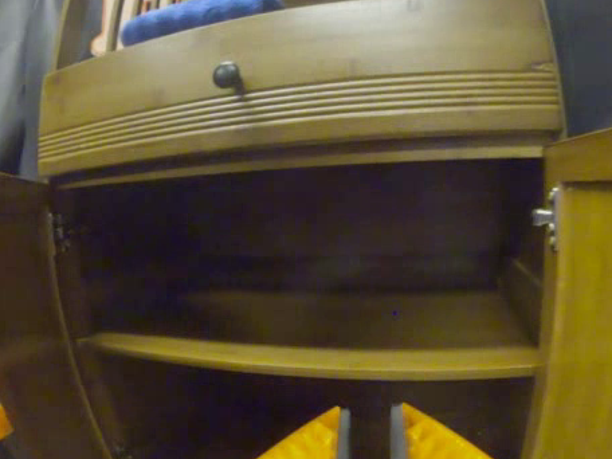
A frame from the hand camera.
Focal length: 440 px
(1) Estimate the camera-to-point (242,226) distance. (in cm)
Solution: Its depth is about 72.1 centimeters.
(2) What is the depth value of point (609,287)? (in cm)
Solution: Maybe 21.1 centimeters.
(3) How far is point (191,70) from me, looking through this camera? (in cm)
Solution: Looks like 36.4 centimeters.
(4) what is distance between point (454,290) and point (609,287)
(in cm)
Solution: Best guess: 40.2 centimeters.
